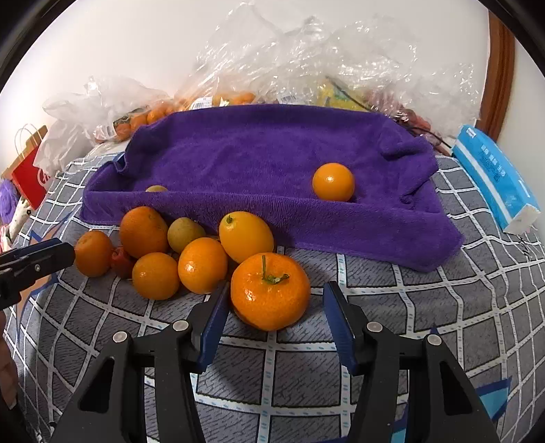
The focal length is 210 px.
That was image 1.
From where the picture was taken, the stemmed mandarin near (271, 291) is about 0.094 meters away.
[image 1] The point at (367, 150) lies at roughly 0.232 meters from the camera.
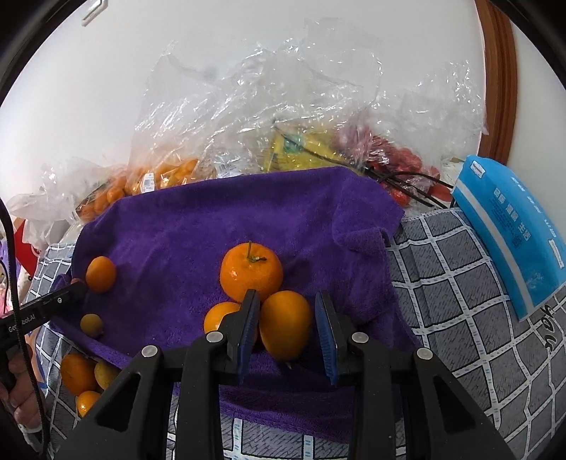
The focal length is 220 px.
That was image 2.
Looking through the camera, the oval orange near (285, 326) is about 0.108 meters away.
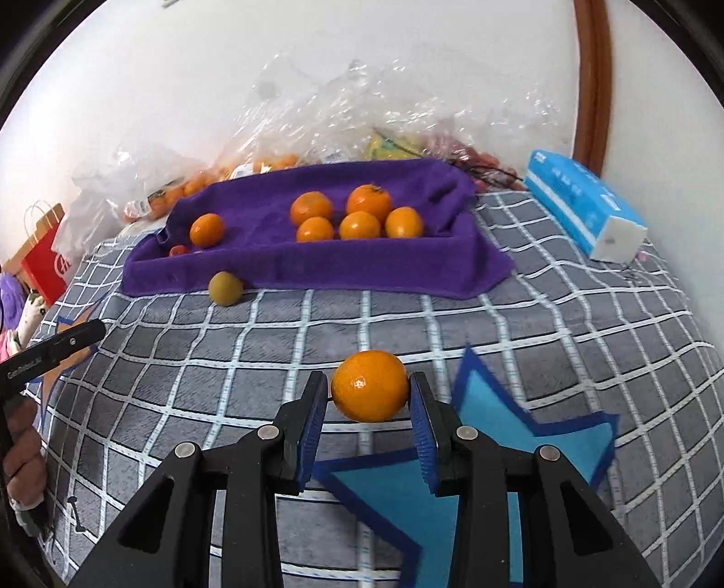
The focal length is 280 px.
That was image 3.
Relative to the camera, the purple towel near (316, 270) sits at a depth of 0.204 meters.
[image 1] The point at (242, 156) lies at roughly 0.232 meters from the camera.
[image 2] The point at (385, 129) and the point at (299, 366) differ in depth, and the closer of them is the point at (299, 366).
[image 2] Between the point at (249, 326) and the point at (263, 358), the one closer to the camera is the point at (249, 326).
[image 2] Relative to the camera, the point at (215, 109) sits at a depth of 0.262 meters.
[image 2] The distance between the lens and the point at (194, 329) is 0.141 meters.
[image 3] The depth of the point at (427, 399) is 0.093 meters.
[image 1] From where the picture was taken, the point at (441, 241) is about 0.119 meters away.
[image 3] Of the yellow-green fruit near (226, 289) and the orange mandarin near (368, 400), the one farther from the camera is the yellow-green fruit.
